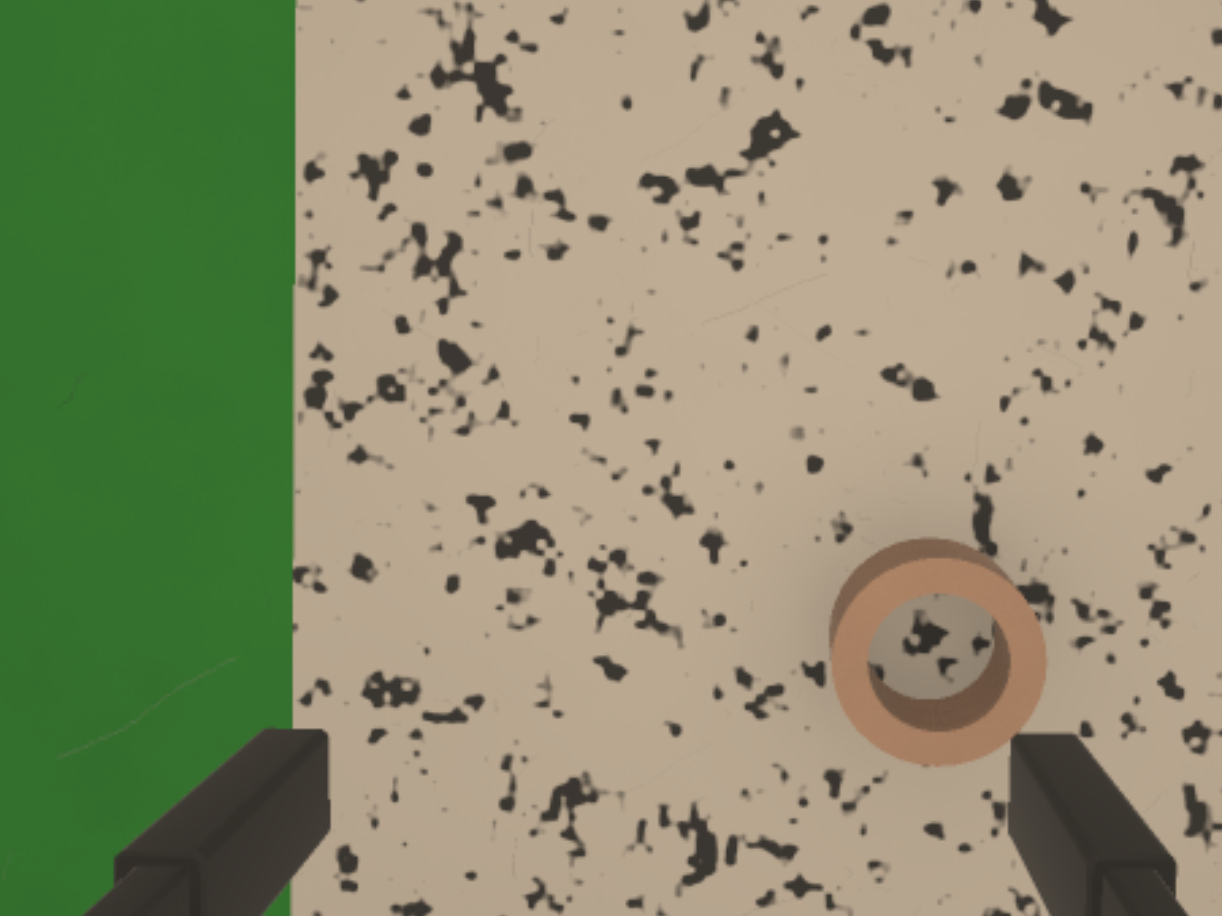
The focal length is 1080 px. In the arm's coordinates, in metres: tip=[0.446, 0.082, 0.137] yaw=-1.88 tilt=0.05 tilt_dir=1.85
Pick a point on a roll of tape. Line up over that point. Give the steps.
Roll of tape: at (955, 714)
Spot straight below the gripper: (719, 588)
Offset right in the image ≈ 0.057 m
Offset up in the image ≈ -0.026 m
Image right, in the arm's axes = (cos(yaw), sin(yaw)) = (cos(-1.88), sin(-1.88)) = (-0.304, -0.953)
Image up, in the arm's axes = (-sin(yaw), cos(yaw)) = (0.953, -0.304)
Move = offset right × image right + offset up × image up = 0.057 × (-0.304, -0.953) + (-0.026) × (0.953, -0.304) = (-0.042, -0.046) m
New position = tip + move = (0.446, 0.082) + (-0.042, -0.046) = (0.404, 0.036) m
Length of the move = √((-0.042)² + (-0.046)²) = 0.062 m
Lined up to begin with (within 0.02 m)? 0.062 ≥ 0.02, so no
